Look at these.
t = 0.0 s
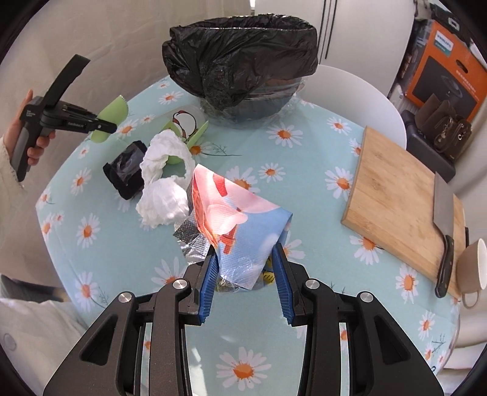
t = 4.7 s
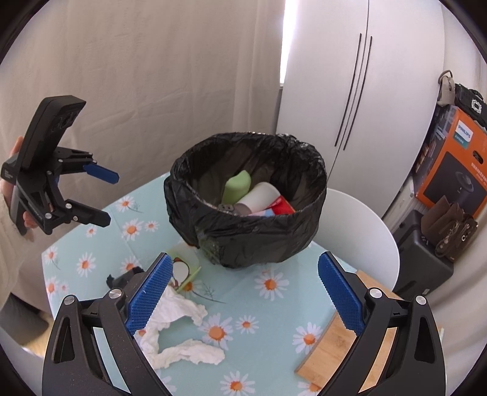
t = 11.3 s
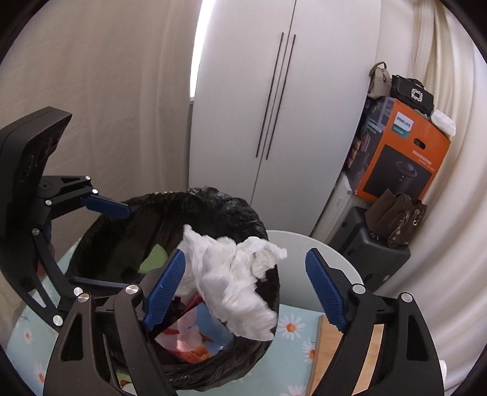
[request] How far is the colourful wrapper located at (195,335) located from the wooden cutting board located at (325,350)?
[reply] Best guess: 24.0 centimeters.
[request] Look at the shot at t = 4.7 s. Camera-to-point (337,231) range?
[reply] Looks like 44.4 centimeters.
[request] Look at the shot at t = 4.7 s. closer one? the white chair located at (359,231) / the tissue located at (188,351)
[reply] Looks like the tissue.
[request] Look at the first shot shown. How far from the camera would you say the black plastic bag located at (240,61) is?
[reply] Around 18.3 centimeters.
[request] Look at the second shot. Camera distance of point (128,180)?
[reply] Roughly 67.2 centimeters.
